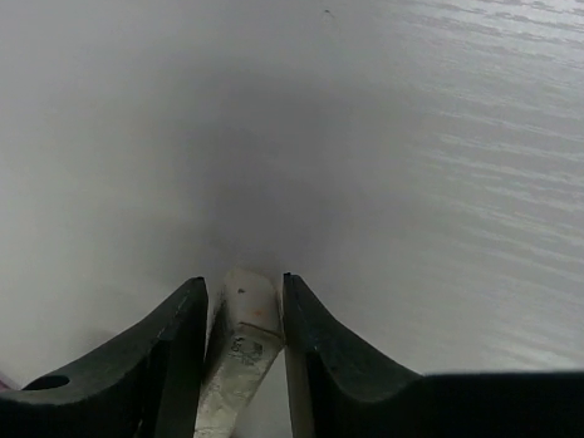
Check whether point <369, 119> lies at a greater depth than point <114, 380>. yes
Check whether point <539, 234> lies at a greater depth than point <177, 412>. yes
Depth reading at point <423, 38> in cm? 13.3 cm
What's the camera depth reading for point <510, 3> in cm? 12.8 cm
